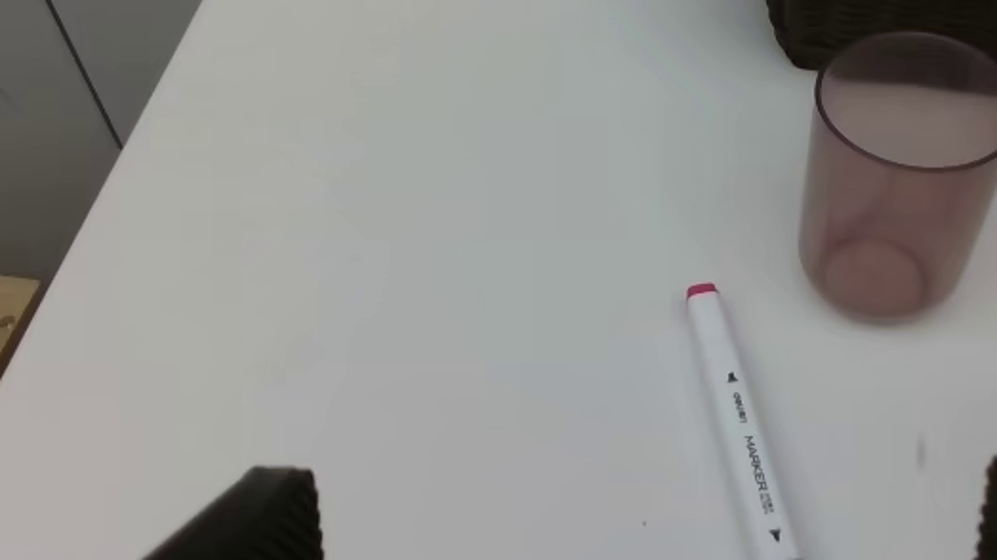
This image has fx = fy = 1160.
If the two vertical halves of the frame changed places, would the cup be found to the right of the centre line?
no
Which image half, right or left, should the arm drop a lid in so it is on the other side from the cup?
left
